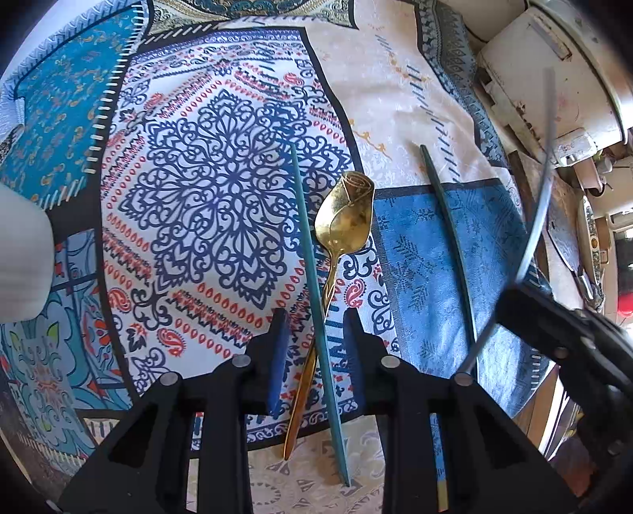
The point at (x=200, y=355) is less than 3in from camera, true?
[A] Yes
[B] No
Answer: B
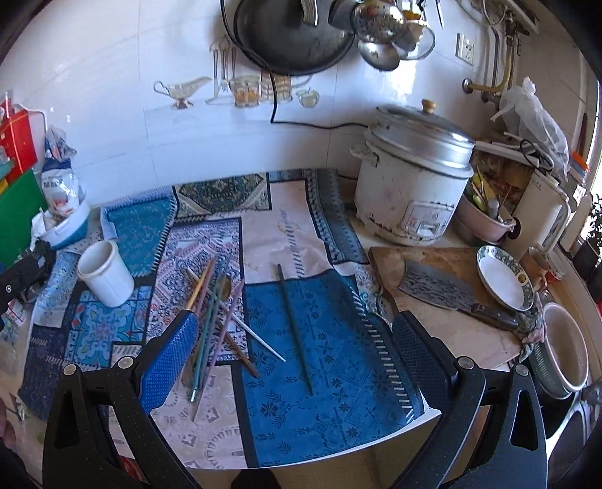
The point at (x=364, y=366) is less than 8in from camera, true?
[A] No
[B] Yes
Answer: A
